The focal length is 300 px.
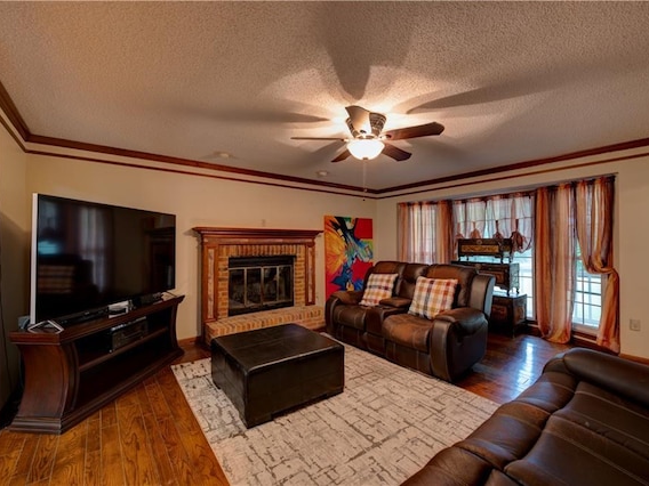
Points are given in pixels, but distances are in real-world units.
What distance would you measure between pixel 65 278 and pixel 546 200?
5468mm

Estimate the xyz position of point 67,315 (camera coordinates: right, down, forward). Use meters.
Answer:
(-1.96, 0.56, 2.30)

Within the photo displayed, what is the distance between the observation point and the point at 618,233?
343 centimetres

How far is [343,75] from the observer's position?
6.35 feet

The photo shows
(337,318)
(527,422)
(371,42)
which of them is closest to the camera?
(527,422)

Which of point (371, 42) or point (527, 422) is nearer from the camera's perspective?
point (527, 422)

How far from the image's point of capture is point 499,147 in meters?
3.41

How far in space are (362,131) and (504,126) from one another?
1.45 meters

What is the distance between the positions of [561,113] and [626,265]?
2091 millimetres

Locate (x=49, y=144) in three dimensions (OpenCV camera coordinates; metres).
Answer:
(-2.82, -1.01, 3.09)

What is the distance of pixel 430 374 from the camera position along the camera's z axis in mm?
2867

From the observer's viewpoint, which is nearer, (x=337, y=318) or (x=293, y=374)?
(x=293, y=374)

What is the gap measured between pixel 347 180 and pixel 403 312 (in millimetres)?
2613

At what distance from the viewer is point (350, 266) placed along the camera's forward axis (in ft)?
18.7

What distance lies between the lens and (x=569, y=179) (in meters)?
3.70

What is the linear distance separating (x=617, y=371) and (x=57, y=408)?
3551 mm

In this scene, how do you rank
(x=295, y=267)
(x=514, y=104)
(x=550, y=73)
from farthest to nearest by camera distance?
(x=295, y=267) > (x=514, y=104) > (x=550, y=73)

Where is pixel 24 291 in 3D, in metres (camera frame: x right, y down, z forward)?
(-2.80, 0.45, 2.81)

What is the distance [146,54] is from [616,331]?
205 inches

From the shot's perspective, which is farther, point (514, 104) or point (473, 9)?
point (514, 104)

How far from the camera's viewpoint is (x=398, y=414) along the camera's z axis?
2.27 m

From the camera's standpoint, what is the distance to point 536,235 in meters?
4.24

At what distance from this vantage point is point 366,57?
5.75ft
